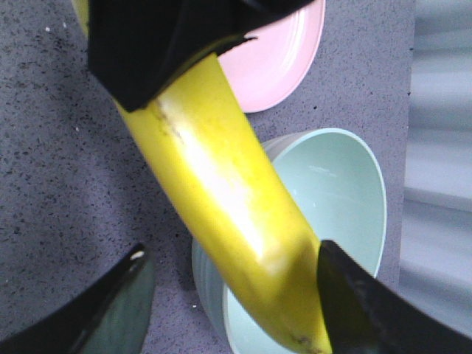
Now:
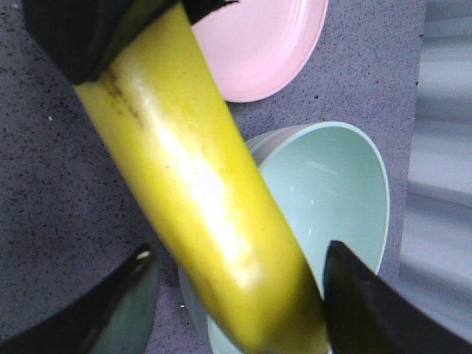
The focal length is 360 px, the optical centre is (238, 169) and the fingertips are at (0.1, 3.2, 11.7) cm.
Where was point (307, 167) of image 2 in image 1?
[309, 172]
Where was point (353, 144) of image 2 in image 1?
[351, 150]
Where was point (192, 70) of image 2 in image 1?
[220, 95]
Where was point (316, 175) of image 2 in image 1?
[316, 179]
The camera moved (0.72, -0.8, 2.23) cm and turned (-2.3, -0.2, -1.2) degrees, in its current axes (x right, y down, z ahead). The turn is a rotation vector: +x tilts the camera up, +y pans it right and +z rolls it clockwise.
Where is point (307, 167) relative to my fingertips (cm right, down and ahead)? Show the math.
Match in image 1: (309, 172)
Lens distortion: small
Without the rotation = (309, 172) rotated by (2.3, 0.2, 1.2) degrees = (310, 159)
Disparity in y = 159 − 167 = -8 px, too small to triangulate
Depth by eye ≈ 33.5 cm
Right of the camera = (x − centre x) × depth ÷ focal length = (307 − 238) × 33.5 ÷ 360 = 6.4 cm
Down from the camera = (y − centre y) × depth ÷ focal length = (167 − 169) × 33.5 ÷ 360 = -0.2 cm
Offset = (right, down, depth) − fingertips = (6.4, -0.2, 33.5) − (0.1, 3.2, 11.7) = (6.3, -3.4, 21.8) cm
Between the fingers? no
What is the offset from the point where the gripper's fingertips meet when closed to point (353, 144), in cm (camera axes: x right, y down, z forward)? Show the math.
Match in image 1: (351, 150)
Lens distortion: small
Without the rotation = (351, 150) rotated by (2.3, 0.2, 1.2) degrees = (353, 138)
Disparity in y = 138 − 144 = -6 px, too small to triangulate
Depth by eye ≈ 28.9 cm
Right of the camera = (x − centre x) × depth ÷ focal length = (353 − 238) × 28.9 ÷ 360 = 9.2 cm
Down from the camera = (y − centre y) × depth ÷ focal length = (144 − 169) × 28.9 ÷ 360 = -2.0 cm
Offset = (right, down, depth) − fingertips = (9.2, -2.0, 28.9) − (0.1, 3.2, 11.7) = (9.1, -5.2, 17.2) cm
Between the fingers? no
